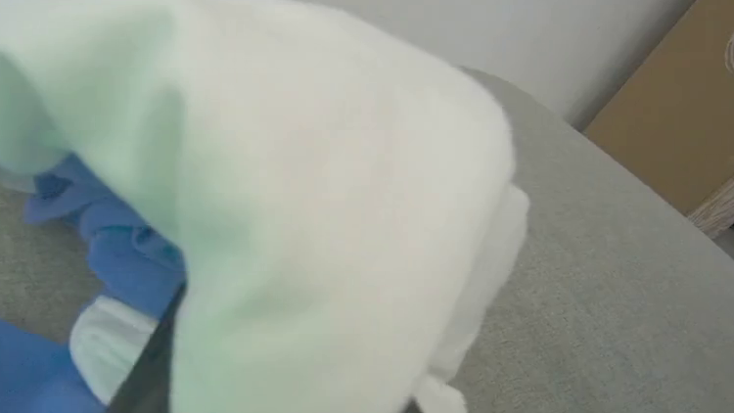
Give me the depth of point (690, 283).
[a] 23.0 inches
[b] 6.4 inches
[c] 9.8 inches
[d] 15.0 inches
[d]
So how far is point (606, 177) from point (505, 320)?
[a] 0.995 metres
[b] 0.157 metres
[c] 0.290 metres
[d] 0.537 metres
[c]
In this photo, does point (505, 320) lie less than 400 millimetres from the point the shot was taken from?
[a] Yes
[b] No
[a]
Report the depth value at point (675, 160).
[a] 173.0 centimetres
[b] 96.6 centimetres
[b]
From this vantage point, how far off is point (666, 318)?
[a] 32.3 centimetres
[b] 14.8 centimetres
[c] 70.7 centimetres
[a]
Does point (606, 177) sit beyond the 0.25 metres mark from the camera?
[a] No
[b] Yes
[b]
